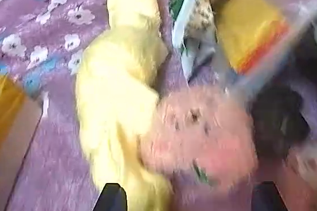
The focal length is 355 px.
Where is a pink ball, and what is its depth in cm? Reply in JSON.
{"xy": [198, 139], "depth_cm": 15.6}
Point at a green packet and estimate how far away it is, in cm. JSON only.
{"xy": [198, 7], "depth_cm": 16.0}
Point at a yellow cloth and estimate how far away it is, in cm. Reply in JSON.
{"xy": [123, 75], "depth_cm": 17.8}
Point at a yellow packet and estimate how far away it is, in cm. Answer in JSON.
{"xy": [250, 29], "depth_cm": 14.4}
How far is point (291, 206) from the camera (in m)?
0.147
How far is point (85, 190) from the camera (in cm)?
19.1
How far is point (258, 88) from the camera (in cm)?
14.3
